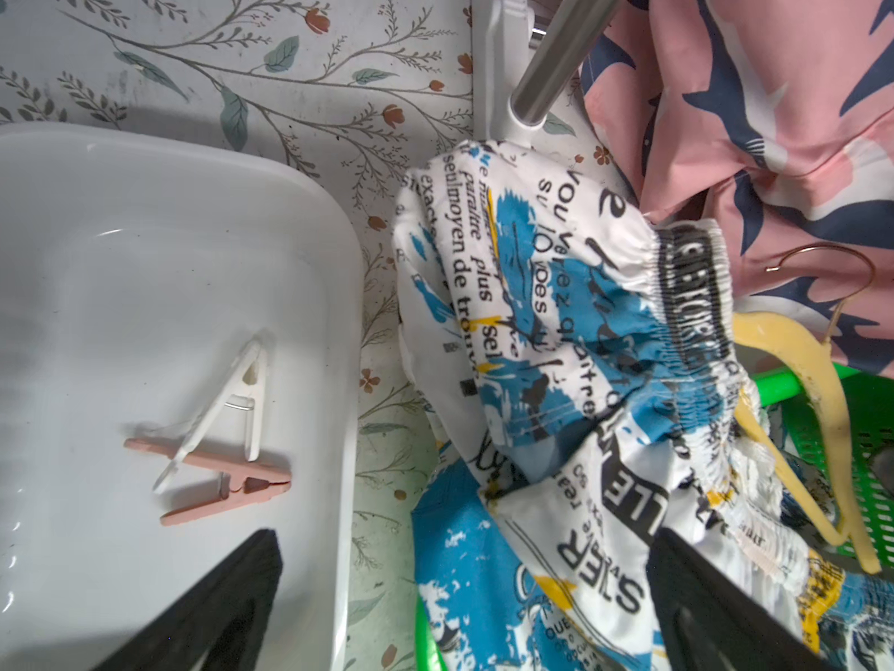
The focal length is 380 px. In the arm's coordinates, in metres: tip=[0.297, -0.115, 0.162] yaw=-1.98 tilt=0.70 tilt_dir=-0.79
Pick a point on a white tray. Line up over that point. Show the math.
White tray: pixel (99, 174)
Spot straight below the gripper: (417, 495)
Error right in the picture: about -0.137 m
Error up in the picture: about 0.127 m
Picture right, in the arm's axes = (cos(yaw), sin(yaw)) = (cos(-1.98), sin(-1.98)) = (-0.398, -0.917)
Picture up, in the arm's axes = (-sin(yaw), cos(yaw)) = (0.917, -0.398)
Move = error right * picture right + error up * picture up = -0.137 * (-0.398, -0.917) + 0.127 * (0.917, -0.398) = (0.171, 0.075) m
New position = tip + move = (0.297, -0.115) + (0.171, 0.075) = (0.468, -0.040) m
Distance to move = sqrt(0.171^2 + 0.075^2) = 0.187 m
Lined up already (within 0.02 m)? 0.187 >= 0.02, so no
